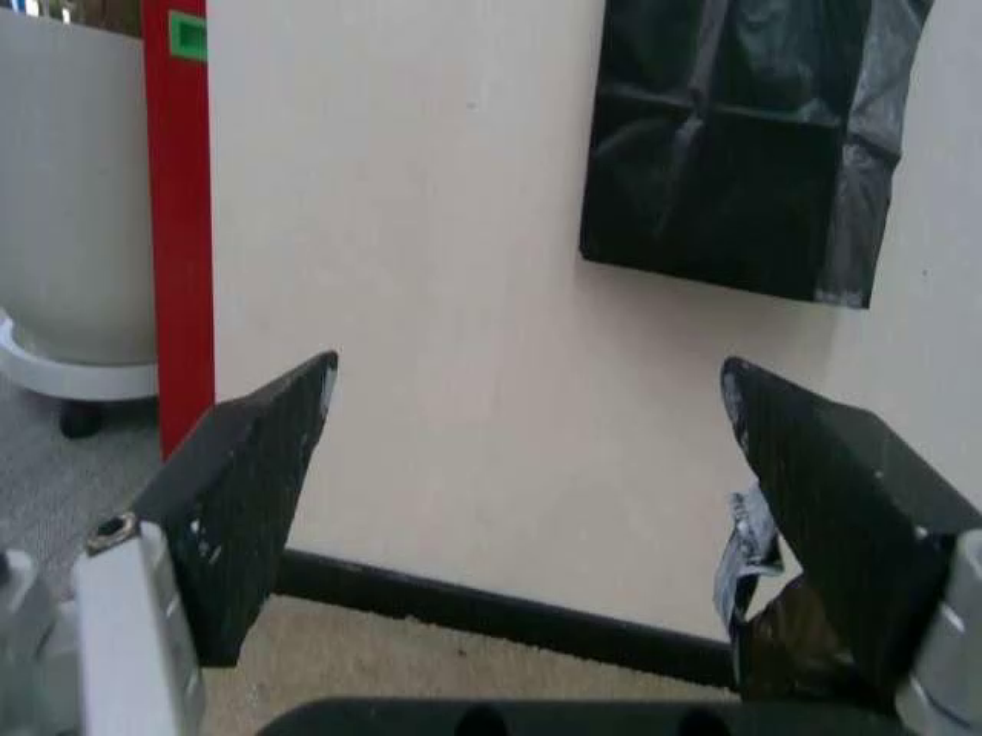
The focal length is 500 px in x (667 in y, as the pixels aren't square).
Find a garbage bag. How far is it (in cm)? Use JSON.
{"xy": [748, 115], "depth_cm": 44.6}
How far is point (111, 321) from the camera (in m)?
0.800
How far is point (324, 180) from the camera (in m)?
0.540
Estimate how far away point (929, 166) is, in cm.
50.1
